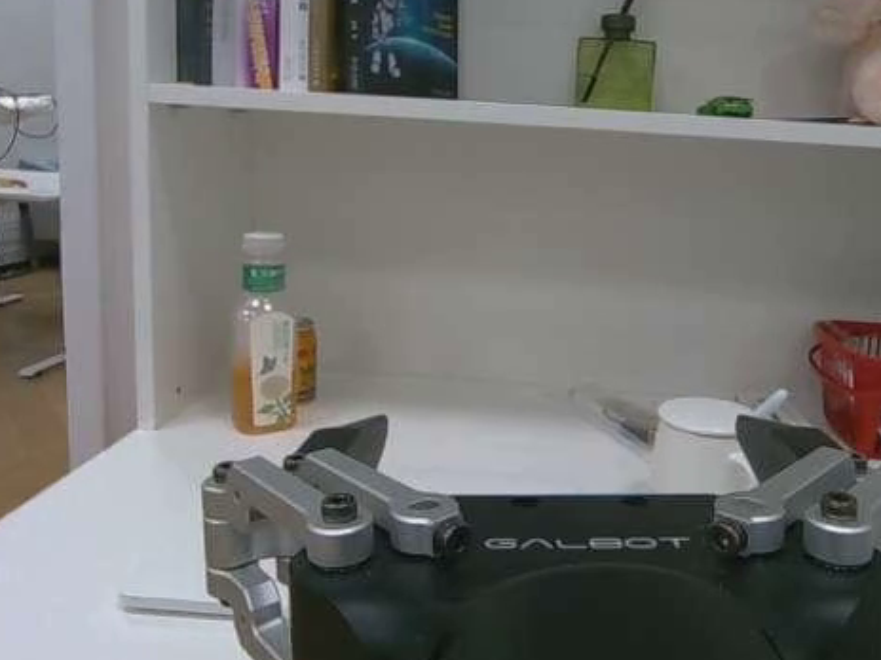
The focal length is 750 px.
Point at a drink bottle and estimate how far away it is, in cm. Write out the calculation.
Pixel: (261, 340)
Edges: (264, 232), (264, 433)
Size in the image = 433 - 232 = 201 px
Real size ≈ 19.7 cm
Depth = focal length * real size / size in the image = 750 * 19.7 / 201 = 73.5 cm
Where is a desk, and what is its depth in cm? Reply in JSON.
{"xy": [570, 444], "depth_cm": 76.4}
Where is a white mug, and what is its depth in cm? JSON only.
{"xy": [697, 444], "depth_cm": 57.5}
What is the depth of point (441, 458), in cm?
71.3
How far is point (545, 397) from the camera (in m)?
0.888
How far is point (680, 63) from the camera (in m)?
0.862
